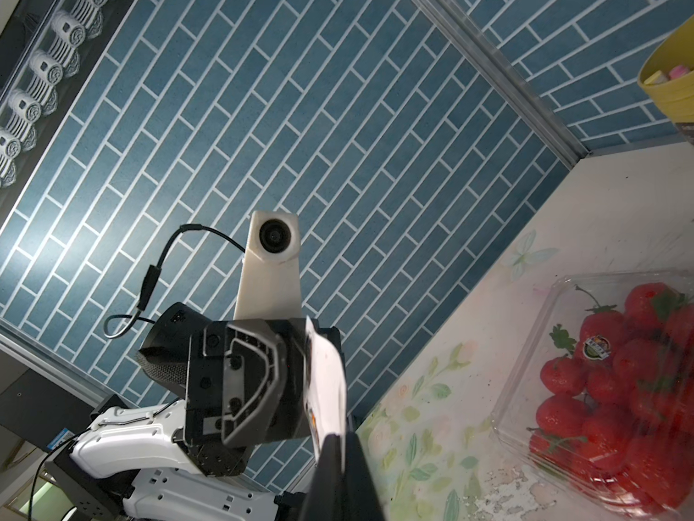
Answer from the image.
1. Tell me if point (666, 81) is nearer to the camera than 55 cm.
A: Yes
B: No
A
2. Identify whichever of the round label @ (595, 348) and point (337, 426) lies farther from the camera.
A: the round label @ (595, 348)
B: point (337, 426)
A
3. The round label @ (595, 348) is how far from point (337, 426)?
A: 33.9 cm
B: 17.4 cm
A
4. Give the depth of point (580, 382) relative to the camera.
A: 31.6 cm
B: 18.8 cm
A
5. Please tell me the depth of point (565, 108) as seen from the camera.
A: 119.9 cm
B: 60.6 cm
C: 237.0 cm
B
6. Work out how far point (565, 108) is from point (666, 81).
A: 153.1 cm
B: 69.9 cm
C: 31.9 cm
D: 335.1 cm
C
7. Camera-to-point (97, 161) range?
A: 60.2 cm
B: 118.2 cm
A
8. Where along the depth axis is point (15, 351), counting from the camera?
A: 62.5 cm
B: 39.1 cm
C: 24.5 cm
A
